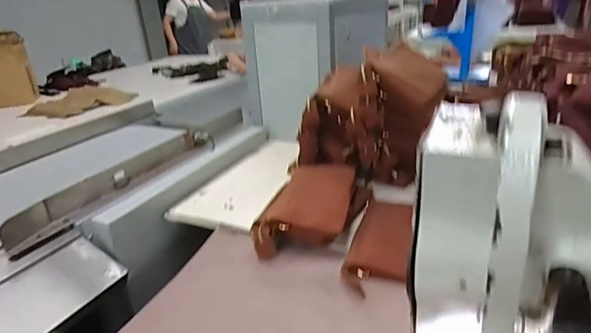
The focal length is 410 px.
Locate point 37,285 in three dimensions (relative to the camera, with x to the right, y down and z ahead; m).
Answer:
(-0.459, 0.211, 0.730)

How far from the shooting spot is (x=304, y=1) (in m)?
1.185

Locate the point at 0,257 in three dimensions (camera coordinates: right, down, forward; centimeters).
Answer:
(-51.9, 16.0, 72.4)

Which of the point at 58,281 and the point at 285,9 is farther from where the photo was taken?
the point at 285,9

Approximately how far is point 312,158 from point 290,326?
1.459 ft

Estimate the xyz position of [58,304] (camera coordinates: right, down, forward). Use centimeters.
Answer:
(-40.6, 23.7, 70.4)

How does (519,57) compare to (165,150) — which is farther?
(519,57)

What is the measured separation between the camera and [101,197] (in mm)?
895

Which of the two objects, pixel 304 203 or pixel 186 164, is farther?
pixel 186 164

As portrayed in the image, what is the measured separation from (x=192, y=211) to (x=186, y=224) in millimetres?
34

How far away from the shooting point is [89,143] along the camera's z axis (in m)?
1.220

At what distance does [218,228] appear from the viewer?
871mm

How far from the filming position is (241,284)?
698 mm

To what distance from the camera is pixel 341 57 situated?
123.5 cm

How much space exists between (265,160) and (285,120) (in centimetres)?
17.6

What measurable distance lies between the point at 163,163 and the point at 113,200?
0.180m

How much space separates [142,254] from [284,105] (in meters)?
0.651

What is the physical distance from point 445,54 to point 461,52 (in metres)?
0.436

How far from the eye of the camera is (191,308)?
0.644 m

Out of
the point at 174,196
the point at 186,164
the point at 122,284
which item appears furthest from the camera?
the point at 186,164

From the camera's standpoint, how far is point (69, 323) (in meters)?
0.705

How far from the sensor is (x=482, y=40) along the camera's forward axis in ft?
7.262

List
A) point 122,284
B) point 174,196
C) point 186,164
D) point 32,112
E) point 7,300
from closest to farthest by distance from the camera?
point 7,300 < point 122,284 < point 174,196 < point 186,164 < point 32,112
